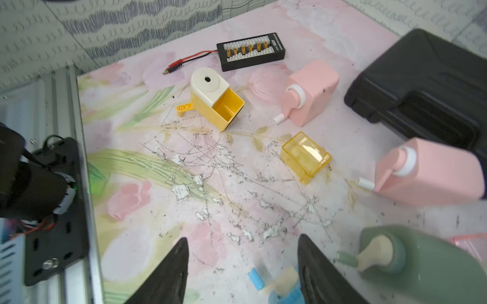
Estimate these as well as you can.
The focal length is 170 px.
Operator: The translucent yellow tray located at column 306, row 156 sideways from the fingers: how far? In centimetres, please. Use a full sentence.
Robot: Relative to the jaws, the side-to-side position of the translucent yellow tray located at column 306, row 156 is 9.2 cm right.
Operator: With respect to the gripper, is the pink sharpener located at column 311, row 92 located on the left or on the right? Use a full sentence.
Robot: For alignment with the pink sharpener located at column 311, row 92, the direction of travel is right.
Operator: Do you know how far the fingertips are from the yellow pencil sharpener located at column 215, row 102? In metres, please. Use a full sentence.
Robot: The separation between the fingertips and the yellow pencil sharpener located at column 215, row 102 measures 0.204 m.
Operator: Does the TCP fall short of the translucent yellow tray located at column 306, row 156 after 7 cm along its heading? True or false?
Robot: true
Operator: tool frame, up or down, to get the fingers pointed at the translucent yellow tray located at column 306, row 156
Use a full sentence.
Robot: To aim directly at the translucent yellow tray located at column 306, row 156, the end effector must shift, in its own frame, down.
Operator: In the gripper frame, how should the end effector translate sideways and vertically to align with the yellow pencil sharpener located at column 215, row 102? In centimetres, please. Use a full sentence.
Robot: The in-plane displacement from the gripper axis to the yellow pencil sharpener located at column 215, row 102 amounts to 4.0 cm left and 3.1 cm up.
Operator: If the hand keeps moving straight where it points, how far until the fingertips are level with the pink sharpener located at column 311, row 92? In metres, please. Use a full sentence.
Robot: Measured along the approach axis, the fingertips are short of the pink sharpener located at column 311, row 92 by 0.186 m.
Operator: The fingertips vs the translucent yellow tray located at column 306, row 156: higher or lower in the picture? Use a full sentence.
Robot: In the picture, the fingertips appear lower than the translucent yellow tray located at column 306, row 156.
